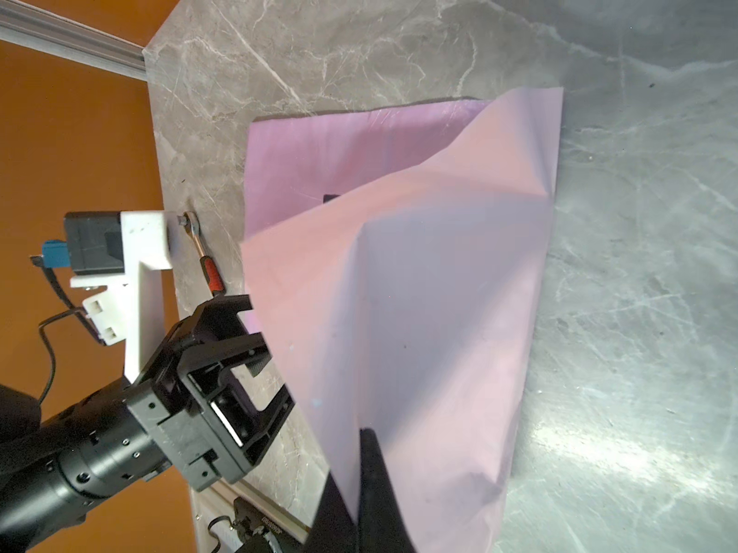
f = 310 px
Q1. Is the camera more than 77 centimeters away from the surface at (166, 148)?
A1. No

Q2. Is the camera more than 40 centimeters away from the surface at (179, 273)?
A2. Yes

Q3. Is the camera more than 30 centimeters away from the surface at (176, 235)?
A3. No

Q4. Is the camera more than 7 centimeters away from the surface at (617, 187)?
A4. Yes

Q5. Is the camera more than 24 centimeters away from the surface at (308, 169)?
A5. Yes

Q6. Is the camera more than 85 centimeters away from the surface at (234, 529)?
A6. No

